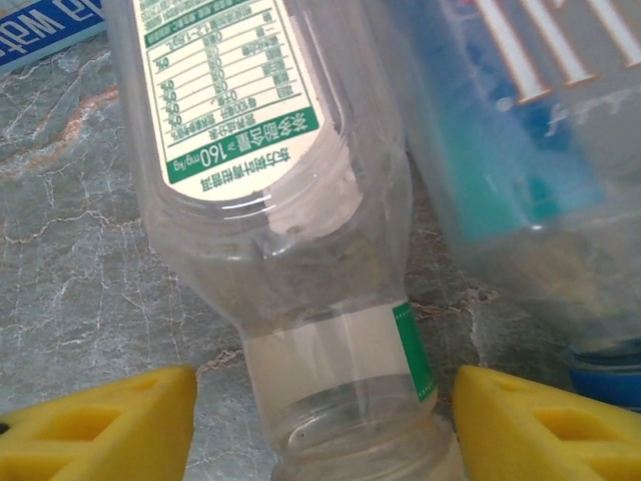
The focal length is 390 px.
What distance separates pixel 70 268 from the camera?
14.1 cm

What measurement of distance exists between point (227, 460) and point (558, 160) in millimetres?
120

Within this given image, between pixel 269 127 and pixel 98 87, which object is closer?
pixel 269 127

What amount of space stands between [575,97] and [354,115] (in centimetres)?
3.6

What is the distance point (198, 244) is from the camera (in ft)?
0.229

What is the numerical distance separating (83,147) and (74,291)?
0.054 meters

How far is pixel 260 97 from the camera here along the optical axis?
0.069 meters

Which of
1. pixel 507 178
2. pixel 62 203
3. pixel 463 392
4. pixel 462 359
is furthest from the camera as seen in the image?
pixel 62 203

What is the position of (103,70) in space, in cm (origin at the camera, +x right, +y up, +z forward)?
(-8.6, 6.5, 15.1)

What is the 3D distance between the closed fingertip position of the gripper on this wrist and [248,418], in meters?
0.042

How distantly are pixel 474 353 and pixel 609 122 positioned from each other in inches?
2.78

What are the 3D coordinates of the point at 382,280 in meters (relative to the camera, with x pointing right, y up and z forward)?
(0.011, -0.008, 0.077)

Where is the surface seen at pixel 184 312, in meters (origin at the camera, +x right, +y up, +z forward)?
(-0.046, -0.025, 0.130)

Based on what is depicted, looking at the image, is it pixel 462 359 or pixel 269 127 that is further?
pixel 462 359

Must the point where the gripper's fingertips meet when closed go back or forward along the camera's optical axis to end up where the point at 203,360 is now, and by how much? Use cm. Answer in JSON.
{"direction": "forward", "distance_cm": 3.3}

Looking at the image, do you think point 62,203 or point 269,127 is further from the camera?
point 62,203

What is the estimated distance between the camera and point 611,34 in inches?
2.48

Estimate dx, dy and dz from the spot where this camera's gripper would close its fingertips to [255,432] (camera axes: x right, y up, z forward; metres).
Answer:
(-0.021, -0.025, 0.026)

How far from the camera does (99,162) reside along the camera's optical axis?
145 mm

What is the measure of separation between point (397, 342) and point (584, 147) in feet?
0.153

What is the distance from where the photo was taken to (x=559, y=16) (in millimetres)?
66

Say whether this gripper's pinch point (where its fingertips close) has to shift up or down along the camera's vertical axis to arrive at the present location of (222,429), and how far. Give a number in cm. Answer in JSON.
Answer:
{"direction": "down", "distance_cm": 2.5}

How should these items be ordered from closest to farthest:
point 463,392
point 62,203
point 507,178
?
point 507,178 → point 463,392 → point 62,203

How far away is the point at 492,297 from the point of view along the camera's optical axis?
0.111 m

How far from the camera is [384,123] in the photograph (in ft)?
0.242

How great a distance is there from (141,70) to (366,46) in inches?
1.70

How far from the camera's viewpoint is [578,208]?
6.2 cm
